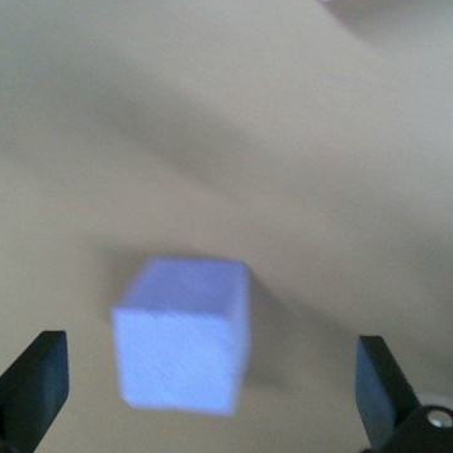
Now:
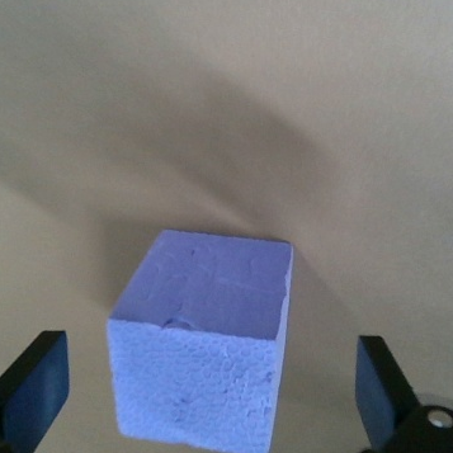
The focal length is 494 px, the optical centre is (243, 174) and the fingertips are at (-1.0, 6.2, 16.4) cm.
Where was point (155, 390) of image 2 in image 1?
[150, 365]
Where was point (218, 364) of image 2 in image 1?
[193, 341]
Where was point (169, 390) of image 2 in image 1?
[160, 364]
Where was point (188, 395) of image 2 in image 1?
[174, 367]
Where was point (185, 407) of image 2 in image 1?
[173, 377]
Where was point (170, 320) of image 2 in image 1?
[158, 312]
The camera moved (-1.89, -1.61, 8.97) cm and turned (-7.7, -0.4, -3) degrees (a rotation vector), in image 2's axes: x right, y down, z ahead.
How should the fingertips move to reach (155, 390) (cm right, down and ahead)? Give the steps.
Match in image 1: (150, 365)
Lens distortion: small
With the camera's turn undone = (150, 365) rotated by (7.7, 0.4, 3) degrees = (149, 287)
Parallax in y = 287 - 390 = -103 px
Pixels from centre = 287 - 174 = 113 px
Depth = (focal length · move down - pixels from centre · move ahead) / parallax = (494 · (-1.61) - 113 · 8.97) / (-103) = (-795.34 - 1013.61) / (-103) = -1808.95 / (-103) = 17.6 cm
Right of the camera = (x - centre x) · depth / focal length = (155 - 243) · 17.6 / 494 = -3.1 cm
Down from the camera = (y - centre y) · depth / focal length = (390 - 174) · 17.6 / 494 = 7.7 cm
From the fingertips = (right, down, depth) - fingertips = (-3.1, 7.7, 17.6) - (-1.0, 6.2, 16.4) = (-2.1, 1.5, 1.2) cm
Would closing now pinch that exact spot? maybe
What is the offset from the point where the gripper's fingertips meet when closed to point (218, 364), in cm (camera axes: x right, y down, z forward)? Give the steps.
Match in image 1: (193, 341)
Lens distortion: small
With the camera's turn undone = (193, 341) rotated by (7.7, 0.4, 3) degrees = (191, 267)
Parallax in y = 267 - 364 = -97 px
Pixels from centre = 267 - 174 = 93 px
Depth = (focal length · move down - pixels from centre · move ahead) / parallax = (494 · (-1.61) - 93 · 8.97) / (-97) = (-795.34 - 834.21) / (-97) = -1629.55 / (-97) = 16.8 cm
Right of the camera = (x - centre x) · depth / focal length = (218 - 243) · 16.8 / 494 = -0.9 cm
Down from the camera = (y - centre y) · depth / focal length = (364 - 174) · 16.8 / 494 = 6.5 cm
From the fingertips = (right, down, depth) - fingertips = (-0.9, 6.5, 16.8) - (-1.0, 6.2, 16.4) = (0.1, 0.3, 0.4) cm
Would closing now pinch that exact spot? yes
